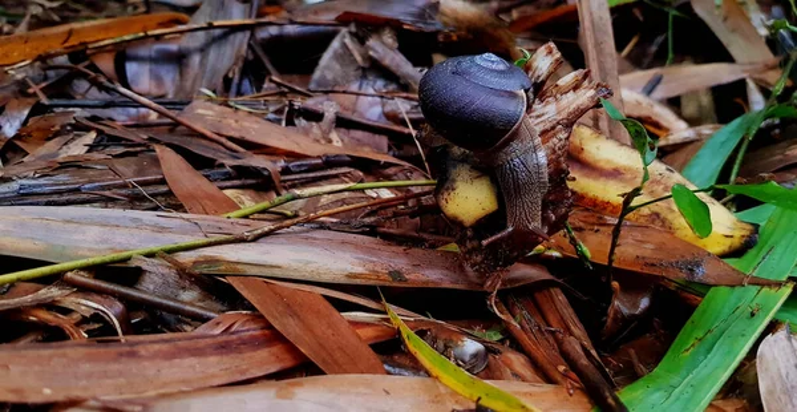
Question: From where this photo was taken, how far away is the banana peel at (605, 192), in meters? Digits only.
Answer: 0.399

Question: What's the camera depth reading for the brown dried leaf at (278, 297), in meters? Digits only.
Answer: 0.347

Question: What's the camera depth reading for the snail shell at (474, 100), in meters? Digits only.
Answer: 0.339

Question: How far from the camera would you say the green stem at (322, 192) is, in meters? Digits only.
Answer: 0.401

